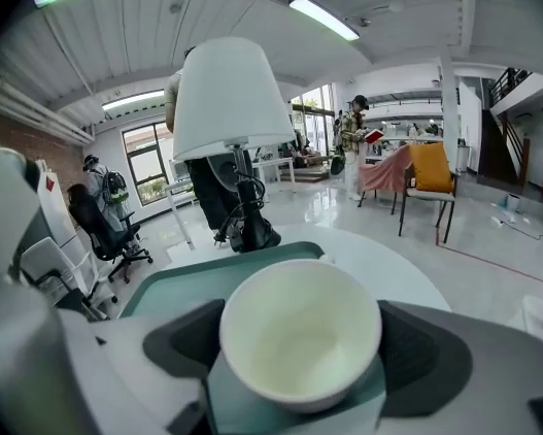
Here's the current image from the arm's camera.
sensor-to-point (312, 84) distance: 3.4m
d(the lamp at (230, 98), point (203, 267)): 0.3m
shallower of point (198, 226) and the lamp at (230, 98): the lamp at (230, 98)
distance point (198, 226) to point (170, 255): 0.8m
point (372, 162) camera distance: 2.7m
point (312, 84) → point (301, 171) length: 2.5m
range to point (170, 255): 1.8m
lens-to-point (301, 171) distance: 4.7m
